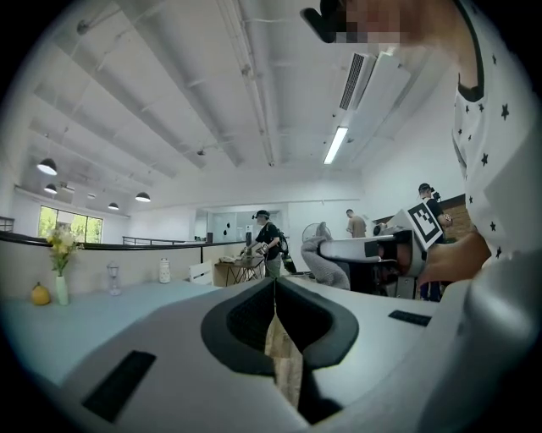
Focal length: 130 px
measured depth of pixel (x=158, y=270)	0.78 m.
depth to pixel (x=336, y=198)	3.63 m.
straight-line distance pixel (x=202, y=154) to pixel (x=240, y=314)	3.11 m.
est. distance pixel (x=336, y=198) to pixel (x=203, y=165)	4.69 m.
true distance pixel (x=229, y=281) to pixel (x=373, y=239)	2.02 m.
